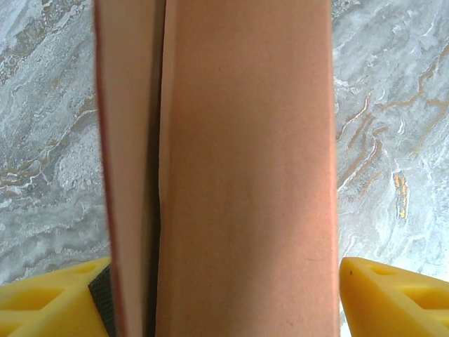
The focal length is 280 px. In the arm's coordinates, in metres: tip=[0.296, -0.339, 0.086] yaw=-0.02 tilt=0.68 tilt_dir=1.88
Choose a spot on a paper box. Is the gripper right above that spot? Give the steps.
Paper box: pixel (245, 175)
Going straight down, the gripper lands at: (231, 272)
Gap right in the image ≈ 0.012 m
Gap up in the image ≈ 0.027 m
Image right, in the arm's axes = (cos(yaw), sin(yaw)) = (cos(-0.02), sin(-0.02)) = (1.000, -0.020)
Image up, in the arm's axes = (-sin(yaw), cos(yaw)) = (0.020, 1.000)
Move = gap right * image right + gap up * image up = 0.012 * (1.000, -0.020) + 0.027 * (0.020, 1.000) = (0.013, 0.027) m
New position = tip + move = (0.296, -0.339) + (0.013, 0.027) = (0.309, -0.312) m
Length of the move = sqrt(0.013^2 + 0.027^2) = 0.030 m
Lined up (within 0.02 m)? 0.030 >= 0.02, so no
